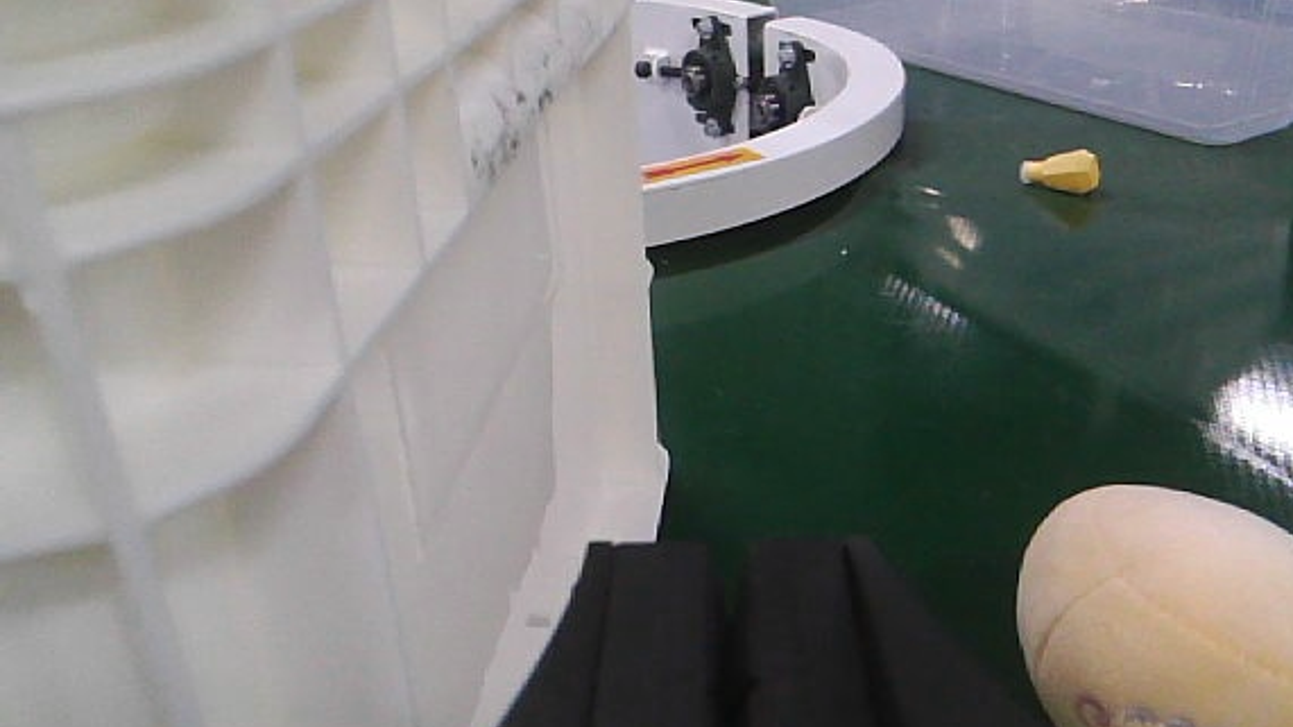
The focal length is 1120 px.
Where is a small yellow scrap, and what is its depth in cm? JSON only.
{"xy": [1063, 170], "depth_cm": 66.0}
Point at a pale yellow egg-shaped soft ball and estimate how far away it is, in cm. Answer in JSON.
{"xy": [1199, 655], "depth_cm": 24.4}
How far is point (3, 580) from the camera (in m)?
0.094
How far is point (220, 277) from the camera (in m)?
0.110
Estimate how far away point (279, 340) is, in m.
0.119
